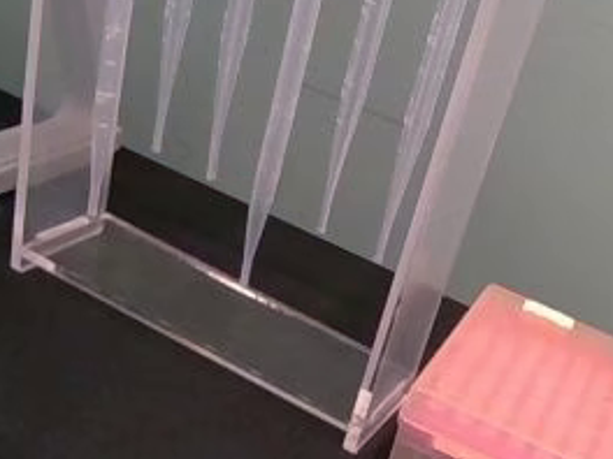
Range to point column 68, row 450 in inches? Roughly 11.3 in.
Judge whether point column 433, row 42 lies more than 20 in away from the camera. Write 1 for yes and 0 for no. 0
Tell me if point column 602, row 369 is nearer to the camera than 6 in. Write 1 for yes and 0 for no. 0
Which has more distance from the camera: point column 235, row 68 or point column 370, row 332? Point column 370, row 332 is the more distant one.
Point column 154, row 188 — depth in inches? Close to 17.3 in.
Length of the straight line joining point column 154, row 188 and point column 235, row 68 in inches? My estimate is 5.5 in.
I'd like to know the distance between point column 370, row 332 and point column 602, row 369. (in inches) Around 4.5 in, point to point.
